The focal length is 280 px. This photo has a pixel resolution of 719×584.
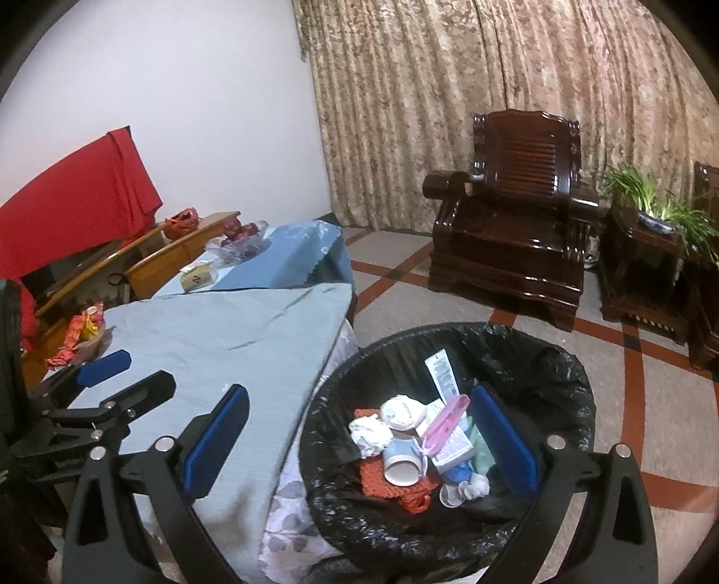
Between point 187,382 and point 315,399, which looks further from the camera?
point 187,382

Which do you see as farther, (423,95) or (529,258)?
(423,95)

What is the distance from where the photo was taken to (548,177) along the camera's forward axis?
120.0cm

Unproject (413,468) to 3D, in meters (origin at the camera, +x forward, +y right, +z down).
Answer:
(0.304, 0.068, 0.205)

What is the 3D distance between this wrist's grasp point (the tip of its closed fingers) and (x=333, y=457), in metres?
0.18

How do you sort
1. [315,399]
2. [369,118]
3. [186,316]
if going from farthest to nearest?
[369,118], [186,316], [315,399]

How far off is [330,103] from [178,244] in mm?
1883

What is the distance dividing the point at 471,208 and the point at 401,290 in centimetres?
60.7

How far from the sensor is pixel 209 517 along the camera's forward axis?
21.5 cm

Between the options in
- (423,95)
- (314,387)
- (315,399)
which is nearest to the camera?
(315,399)

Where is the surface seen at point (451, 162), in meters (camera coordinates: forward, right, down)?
(1.793, 0.686, -1.083)

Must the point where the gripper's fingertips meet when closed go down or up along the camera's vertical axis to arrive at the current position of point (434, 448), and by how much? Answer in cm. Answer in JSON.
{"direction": "down", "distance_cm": 14.0}

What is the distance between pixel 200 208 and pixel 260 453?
1.95 meters

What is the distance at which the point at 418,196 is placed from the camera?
2.11 meters

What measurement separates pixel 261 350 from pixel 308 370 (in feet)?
0.44

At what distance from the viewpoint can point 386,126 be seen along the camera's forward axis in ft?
6.27

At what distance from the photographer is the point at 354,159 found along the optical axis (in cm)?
226.7

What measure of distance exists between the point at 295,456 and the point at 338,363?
175 millimetres

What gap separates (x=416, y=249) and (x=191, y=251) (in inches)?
59.80

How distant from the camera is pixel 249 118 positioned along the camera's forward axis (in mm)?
1724

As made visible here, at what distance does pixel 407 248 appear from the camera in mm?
2008

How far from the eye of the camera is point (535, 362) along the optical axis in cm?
31.3

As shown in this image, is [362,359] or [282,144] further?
[282,144]

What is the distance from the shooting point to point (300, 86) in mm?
1963

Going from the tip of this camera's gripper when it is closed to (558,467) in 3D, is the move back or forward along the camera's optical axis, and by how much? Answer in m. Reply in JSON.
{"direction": "back", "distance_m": 0.075}

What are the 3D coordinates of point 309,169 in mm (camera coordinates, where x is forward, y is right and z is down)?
(2367, -479, -1302)

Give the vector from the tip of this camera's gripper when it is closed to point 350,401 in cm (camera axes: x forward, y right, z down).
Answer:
(23.5, -1.4, 9.3)
